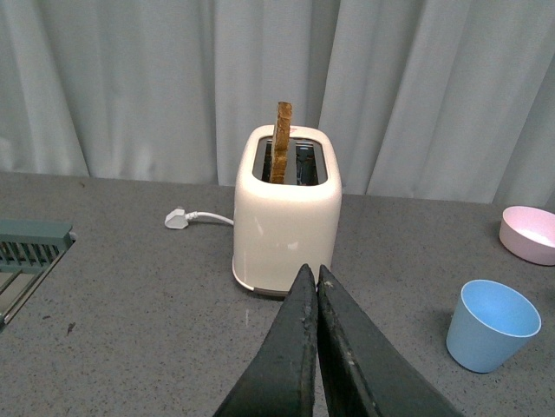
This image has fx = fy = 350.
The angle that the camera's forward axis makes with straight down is 57°.
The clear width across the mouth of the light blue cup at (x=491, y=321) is 68mm.
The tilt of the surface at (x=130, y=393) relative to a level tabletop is 0°.
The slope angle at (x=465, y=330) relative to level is 81°.
